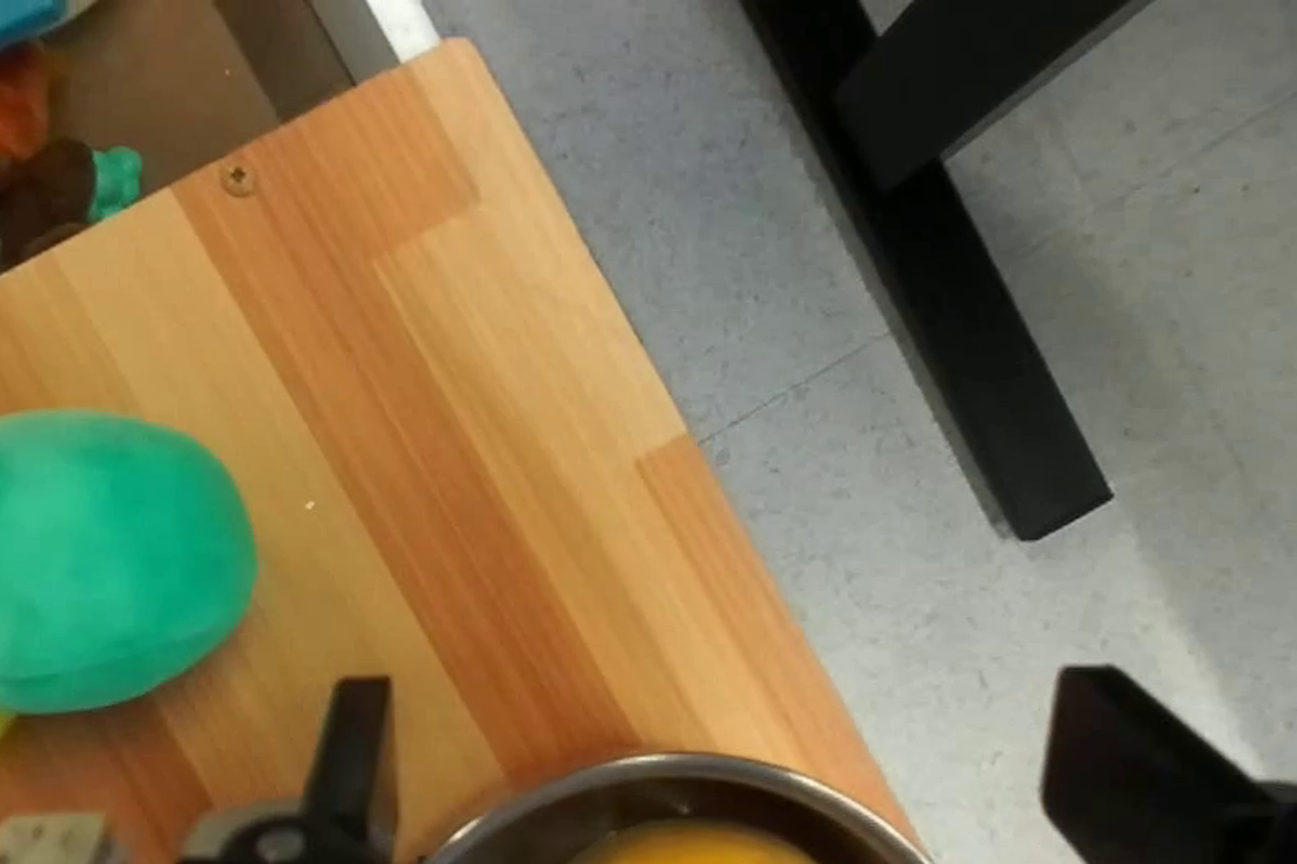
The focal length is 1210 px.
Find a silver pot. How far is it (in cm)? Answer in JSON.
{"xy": [499, 861], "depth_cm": 25.3}
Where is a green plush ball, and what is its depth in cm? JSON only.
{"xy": [60, 548], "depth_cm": 21.2}
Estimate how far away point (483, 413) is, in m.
0.28
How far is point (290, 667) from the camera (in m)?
0.28
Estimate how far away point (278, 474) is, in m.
0.28
